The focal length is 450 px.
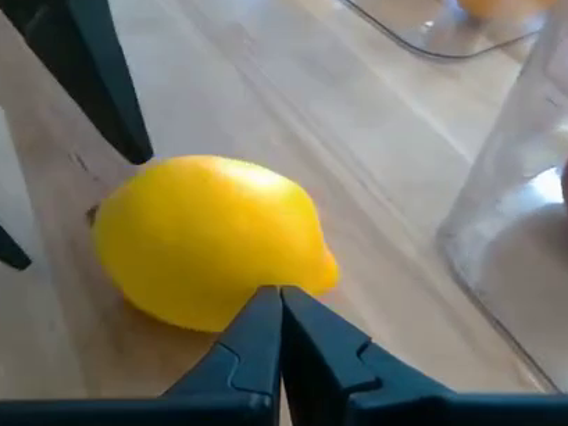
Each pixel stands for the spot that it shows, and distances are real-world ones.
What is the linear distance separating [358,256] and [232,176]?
0.222ft

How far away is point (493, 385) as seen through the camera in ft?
0.482

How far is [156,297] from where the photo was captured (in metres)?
0.120

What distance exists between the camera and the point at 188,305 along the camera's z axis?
118 millimetres

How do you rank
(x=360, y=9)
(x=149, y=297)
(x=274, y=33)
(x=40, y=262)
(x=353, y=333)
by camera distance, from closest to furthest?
(x=353, y=333) → (x=149, y=297) → (x=40, y=262) → (x=274, y=33) → (x=360, y=9)

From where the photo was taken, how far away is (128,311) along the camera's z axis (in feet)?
0.464

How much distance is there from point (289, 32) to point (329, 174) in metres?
0.110

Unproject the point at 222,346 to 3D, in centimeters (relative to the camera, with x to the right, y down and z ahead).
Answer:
(-1.0, 2.1, 7.1)

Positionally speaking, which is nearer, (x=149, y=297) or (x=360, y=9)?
(x=149, y=297)

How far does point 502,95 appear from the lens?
0.250m

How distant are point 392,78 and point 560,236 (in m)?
0.111

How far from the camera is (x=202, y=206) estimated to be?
0.117 m

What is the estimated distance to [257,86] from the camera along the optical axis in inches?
8.89

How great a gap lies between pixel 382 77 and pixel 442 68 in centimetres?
3.7

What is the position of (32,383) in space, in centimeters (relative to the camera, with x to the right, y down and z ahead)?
(-7.3, 5.0, 12.2)

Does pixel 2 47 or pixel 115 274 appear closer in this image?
pixel 115 274

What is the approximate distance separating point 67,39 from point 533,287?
0.179 meters

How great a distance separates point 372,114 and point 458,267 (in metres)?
0.087

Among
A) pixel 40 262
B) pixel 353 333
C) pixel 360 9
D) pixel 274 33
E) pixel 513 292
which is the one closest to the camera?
pixel 353 333

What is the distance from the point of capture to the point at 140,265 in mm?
117

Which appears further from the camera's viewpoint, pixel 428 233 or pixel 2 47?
pixel 2 47

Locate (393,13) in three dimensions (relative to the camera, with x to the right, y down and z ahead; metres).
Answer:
(0.067, -0.124, 0.290)

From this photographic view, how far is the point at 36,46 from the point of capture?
0.447ft
